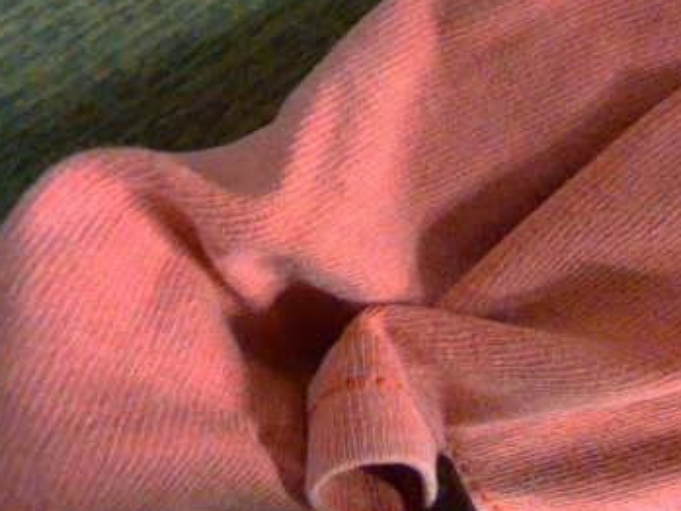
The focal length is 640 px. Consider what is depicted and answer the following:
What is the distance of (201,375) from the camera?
0.080 m

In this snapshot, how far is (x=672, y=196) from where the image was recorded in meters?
0.080

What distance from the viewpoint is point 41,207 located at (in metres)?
0.071

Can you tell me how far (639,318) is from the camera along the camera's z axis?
8.3 centimetres

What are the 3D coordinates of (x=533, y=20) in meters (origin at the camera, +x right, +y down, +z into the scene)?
(0.024, -0.029, 0.077)

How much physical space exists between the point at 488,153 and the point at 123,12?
4.6 centimetres

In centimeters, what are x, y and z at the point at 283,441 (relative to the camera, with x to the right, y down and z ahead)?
(-0.7, 2.4, 8.4)

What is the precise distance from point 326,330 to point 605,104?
0.048 m

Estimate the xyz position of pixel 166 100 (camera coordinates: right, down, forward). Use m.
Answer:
(-0.021, -0.019, 0.080)

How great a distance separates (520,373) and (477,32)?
0.044 meters

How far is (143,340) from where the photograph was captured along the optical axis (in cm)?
7.6

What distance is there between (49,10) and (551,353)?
0.073 m

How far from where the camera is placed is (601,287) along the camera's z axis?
8.3cm

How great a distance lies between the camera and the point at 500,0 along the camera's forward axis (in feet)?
0.246

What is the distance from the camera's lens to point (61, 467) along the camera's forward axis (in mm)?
75

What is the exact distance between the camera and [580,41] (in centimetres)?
7.8

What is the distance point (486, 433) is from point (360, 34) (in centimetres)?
5.7
